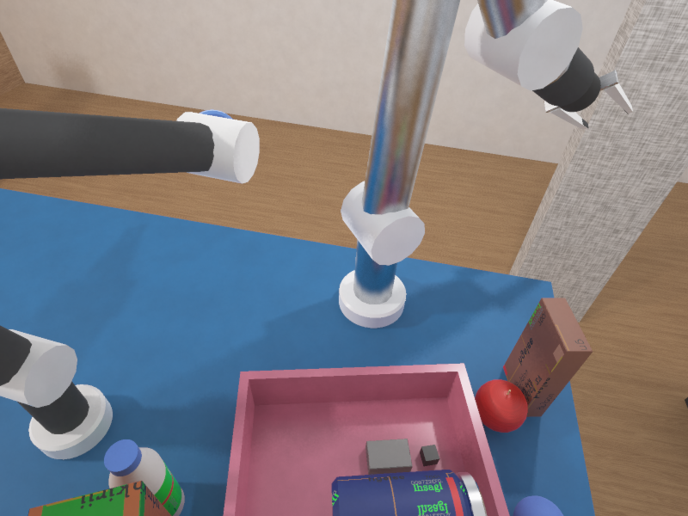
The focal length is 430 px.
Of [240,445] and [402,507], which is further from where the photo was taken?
[240,445]

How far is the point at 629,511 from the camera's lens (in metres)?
1.347

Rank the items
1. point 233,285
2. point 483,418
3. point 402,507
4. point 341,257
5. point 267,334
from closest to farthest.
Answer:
point 402,507, point 483,418, point 267,334, point 233,285, point 341,257

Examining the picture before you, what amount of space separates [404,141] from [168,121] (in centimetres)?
25.6

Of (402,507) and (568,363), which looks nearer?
(402,507)

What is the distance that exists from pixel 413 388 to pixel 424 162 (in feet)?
7.651

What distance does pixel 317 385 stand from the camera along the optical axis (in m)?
0.579

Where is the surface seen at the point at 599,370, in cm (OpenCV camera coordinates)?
(101.5, 44.5, 170.7)

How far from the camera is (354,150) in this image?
2.826 meters

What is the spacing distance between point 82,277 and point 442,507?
2.289 ft

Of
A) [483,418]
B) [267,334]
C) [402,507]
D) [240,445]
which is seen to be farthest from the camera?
[267,334]

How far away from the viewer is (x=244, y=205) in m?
2.363

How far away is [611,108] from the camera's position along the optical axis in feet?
4.097

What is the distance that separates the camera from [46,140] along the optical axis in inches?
12.91

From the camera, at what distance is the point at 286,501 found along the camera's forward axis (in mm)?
521

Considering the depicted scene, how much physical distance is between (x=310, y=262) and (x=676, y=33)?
1115 millimetres

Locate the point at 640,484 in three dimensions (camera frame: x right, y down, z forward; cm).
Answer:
(96.8, 74.0, 140.5)

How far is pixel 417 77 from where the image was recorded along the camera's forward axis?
0.452m

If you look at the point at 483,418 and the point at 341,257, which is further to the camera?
the point at 341,257

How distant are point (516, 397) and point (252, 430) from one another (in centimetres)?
35.5

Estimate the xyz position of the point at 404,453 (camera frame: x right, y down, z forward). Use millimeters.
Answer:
(77, 249, 547)

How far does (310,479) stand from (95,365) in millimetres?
368

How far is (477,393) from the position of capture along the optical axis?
1.948 feet
